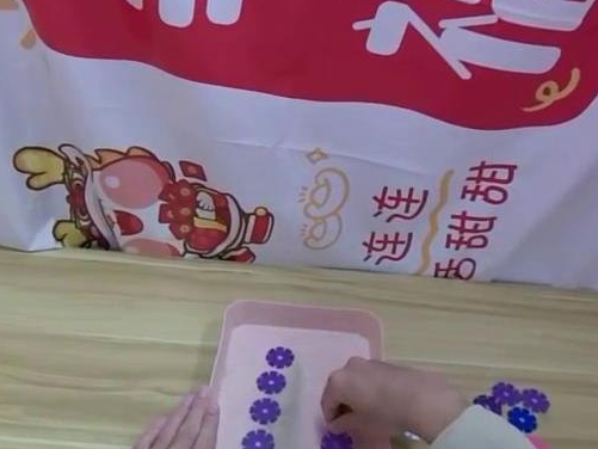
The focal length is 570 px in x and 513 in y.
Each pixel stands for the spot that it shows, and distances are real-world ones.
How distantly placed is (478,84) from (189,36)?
316mm

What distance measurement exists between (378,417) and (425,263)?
14.09 inches

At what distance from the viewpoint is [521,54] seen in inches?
23.41

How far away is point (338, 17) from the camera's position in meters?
0.57

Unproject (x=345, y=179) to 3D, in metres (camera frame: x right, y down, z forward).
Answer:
(0.058, -0.063, 0.716)

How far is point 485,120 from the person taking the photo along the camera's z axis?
66.1 cm

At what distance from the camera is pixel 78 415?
1.999ft

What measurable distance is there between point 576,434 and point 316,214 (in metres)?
0.41

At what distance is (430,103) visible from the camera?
2.123 ft

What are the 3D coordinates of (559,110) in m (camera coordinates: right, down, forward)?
(0.295, -0.144, 0.647)

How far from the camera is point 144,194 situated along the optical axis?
2.404ft

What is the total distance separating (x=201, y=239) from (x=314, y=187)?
0.621 feet

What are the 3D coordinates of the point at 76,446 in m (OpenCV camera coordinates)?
(-0.224, 0.247, 0.580)

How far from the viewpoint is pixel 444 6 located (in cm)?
56.6

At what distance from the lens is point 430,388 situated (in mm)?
481

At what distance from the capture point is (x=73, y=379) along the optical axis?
64.1 cm
